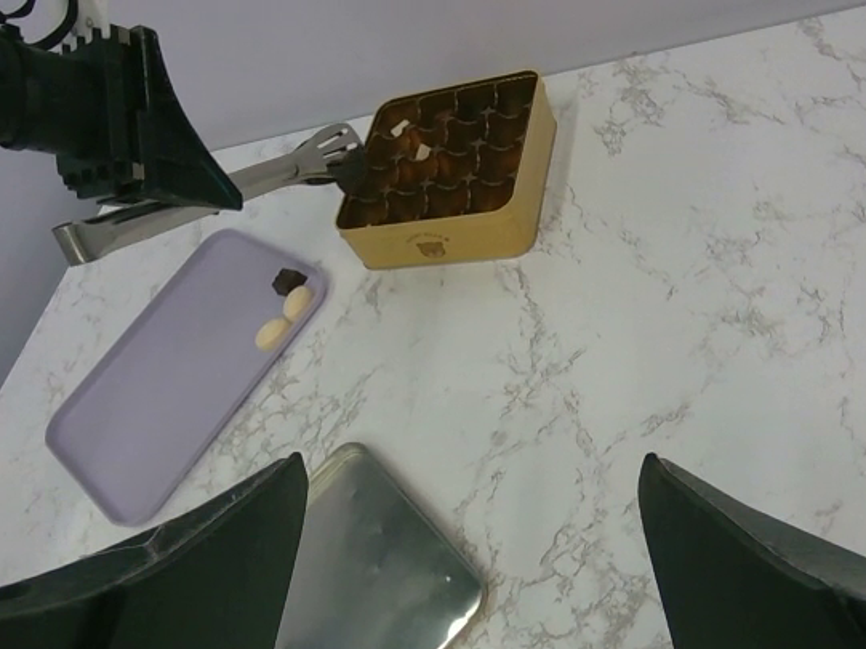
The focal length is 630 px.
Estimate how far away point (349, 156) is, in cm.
56.1
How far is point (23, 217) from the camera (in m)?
0.852
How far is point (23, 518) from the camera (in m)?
0.633
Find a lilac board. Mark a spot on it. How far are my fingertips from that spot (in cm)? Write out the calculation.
Where the fingertips would meet: pixel (469, 473), depth ≈ 14.9 cm
Lilac board: pixel (172, 380), depth ≈ 64.6 cm
Forward = object depth − fingertip depth = 64.6 − 14.9 = 49.7 cm
Right of the fingertips ≈ -31.5 cm
Down from the fingertips ≈ -2.6 cm
Distance = √(forward² + right² + down²) = √(49.7² + (-31.5)² + (-2.6)²) = 58.9 cm
